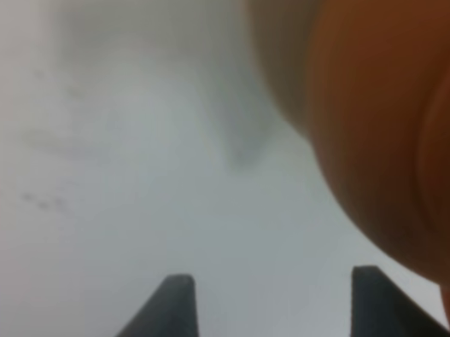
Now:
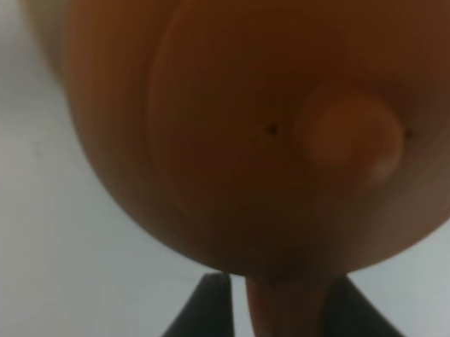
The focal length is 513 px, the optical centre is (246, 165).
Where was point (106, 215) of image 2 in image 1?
[295, 222]
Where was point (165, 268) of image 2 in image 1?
[343, 272]
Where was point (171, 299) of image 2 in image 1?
[345, 302]
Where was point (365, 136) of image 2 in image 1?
out of view
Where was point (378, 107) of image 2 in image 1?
out of view
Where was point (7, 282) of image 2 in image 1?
[203, 276]
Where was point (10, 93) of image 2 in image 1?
[228, 114]
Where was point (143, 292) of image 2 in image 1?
[320, 293]
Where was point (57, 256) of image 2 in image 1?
[248, 255]
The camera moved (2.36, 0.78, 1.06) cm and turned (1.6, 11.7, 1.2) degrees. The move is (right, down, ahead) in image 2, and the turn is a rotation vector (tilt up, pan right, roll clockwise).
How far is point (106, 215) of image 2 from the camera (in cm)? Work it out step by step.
In image 1: (295, 222)
Lens distortion: small
Corrected for the turn = (295, 222) rotated by (-1.6, -11.7, -1.2) degrees = (191, 237)
Disparity in x = 191 − 106 = 85 px
Pixels from centre = 191 − 246 = -55 px
Depth = (focal length × move right − pixels from centre × move ahead) / disparity = (513 × 2.36 − (-55) × 1.06) / 85 = (1210.68 − (-58.3)) / 85 = 1268.98 / 85 = 14.9 cm
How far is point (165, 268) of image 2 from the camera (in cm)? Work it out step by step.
In image 1: (343, 272)
Lens distortion: small
Corrected for the turn = (343, 272) rotated by (-1.6, -11.7, -1.2) degrees = (240, 284)
Disparity in x = 240 − 165 = 75 px
Pixels from centre = 240 − 246 = -6 px
Depth = (focal length × move right − pixels from centre × move ahead) / disparity = (513 × 2.36 − (-6) × 1.06) / 75 = (1210.68 − (-6.36)) / 75 = 1217.04 / 75 = 16.2 cm
